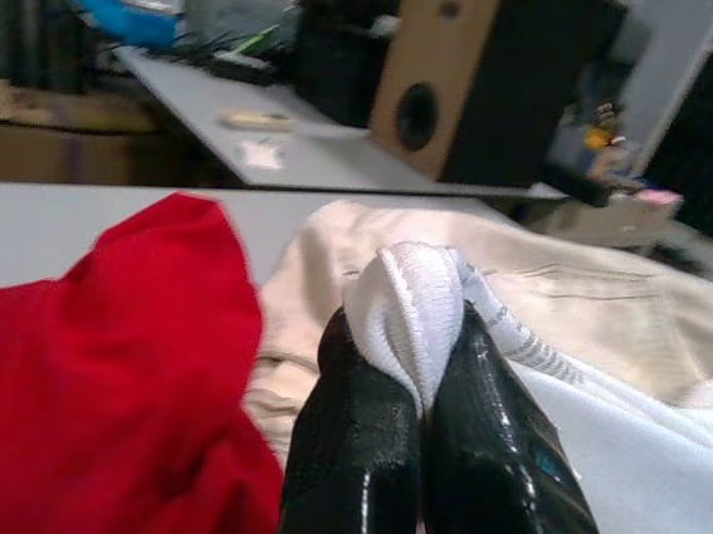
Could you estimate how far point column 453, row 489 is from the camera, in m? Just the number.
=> 0.060
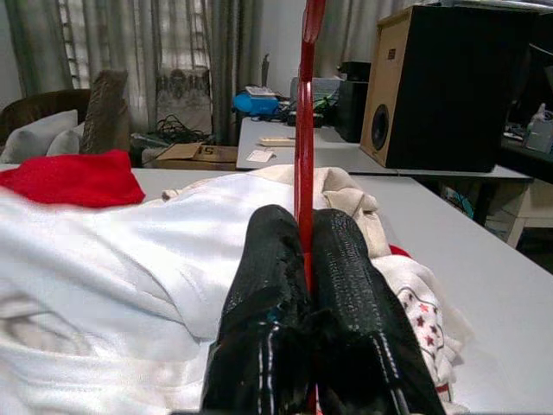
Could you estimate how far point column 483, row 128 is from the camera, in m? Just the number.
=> 0.832
